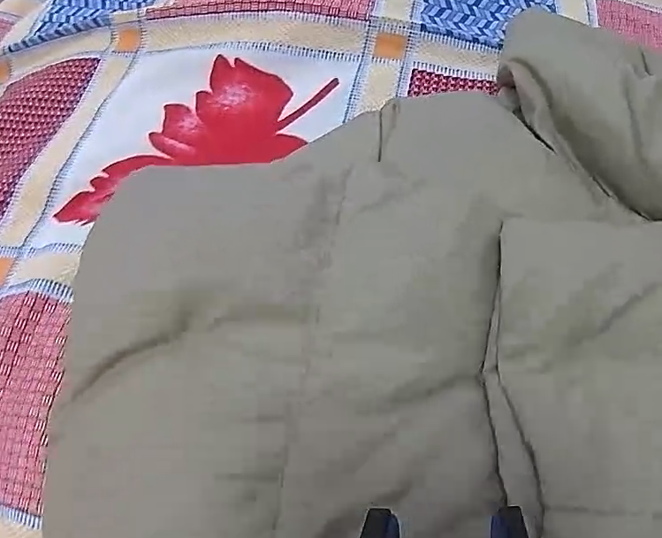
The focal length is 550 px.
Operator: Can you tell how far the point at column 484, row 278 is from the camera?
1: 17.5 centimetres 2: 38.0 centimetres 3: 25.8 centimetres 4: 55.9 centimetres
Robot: 1
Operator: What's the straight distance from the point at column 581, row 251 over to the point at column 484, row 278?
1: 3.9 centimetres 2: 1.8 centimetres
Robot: 1
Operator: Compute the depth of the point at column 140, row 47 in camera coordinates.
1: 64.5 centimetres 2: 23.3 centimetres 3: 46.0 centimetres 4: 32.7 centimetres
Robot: 4
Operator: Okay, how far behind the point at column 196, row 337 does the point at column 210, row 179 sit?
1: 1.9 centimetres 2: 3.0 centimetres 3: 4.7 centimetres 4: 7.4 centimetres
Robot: 2
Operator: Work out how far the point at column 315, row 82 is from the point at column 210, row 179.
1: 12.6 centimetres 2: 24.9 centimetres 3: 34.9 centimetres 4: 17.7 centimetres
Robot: 1
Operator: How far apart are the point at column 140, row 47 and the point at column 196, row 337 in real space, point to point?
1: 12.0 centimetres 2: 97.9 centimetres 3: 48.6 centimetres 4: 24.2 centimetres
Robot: 4
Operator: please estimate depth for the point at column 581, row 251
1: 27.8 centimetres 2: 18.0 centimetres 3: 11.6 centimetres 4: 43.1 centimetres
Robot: 2
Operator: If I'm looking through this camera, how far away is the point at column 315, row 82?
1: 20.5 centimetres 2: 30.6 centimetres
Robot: 2
